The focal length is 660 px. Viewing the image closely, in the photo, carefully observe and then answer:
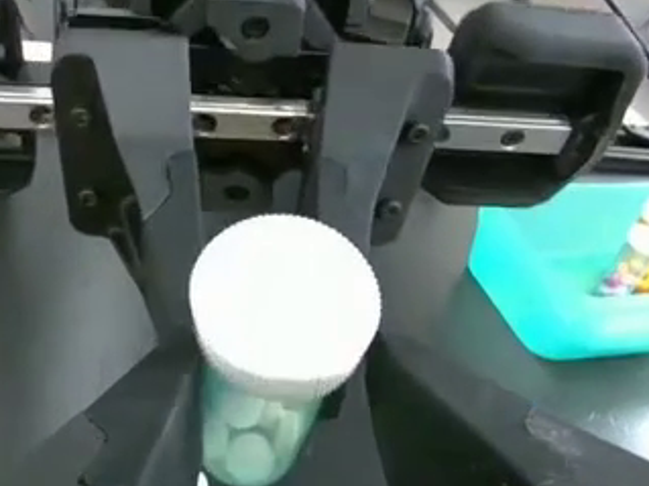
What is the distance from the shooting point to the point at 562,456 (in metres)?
0.07

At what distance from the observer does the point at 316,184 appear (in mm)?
144

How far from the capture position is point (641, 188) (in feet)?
1.84

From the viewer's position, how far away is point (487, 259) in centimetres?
51.5

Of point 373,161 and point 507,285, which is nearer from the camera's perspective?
point 373,161

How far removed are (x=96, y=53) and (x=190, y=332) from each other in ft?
0.24

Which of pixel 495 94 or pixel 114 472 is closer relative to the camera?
pixel 114 472

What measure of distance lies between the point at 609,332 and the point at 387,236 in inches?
13.21

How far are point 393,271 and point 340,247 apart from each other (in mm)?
420

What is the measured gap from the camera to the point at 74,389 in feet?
1.20

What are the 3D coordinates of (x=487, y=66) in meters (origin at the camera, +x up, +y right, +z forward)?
(0.044, 0.040, 0.172)

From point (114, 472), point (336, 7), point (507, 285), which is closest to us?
point (114, 472)

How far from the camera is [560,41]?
0.17 meters

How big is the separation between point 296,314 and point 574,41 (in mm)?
110

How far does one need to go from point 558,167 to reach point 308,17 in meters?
0.08

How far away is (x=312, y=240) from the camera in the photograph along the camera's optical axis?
0.10m

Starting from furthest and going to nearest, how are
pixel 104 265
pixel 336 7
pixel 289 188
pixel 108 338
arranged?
pixel 104 265 > pixel 108 338 > pixel 289 188 > pixel 336 7

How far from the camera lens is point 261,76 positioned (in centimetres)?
17.0

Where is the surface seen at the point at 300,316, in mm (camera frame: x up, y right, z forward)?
(-11, -4, 96)

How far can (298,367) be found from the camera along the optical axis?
93 mm

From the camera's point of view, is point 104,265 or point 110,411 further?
point 104,265

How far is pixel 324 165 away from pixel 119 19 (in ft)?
0.22

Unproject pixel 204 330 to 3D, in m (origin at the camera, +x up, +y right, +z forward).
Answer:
(-0.012, -0.017, 0.093)
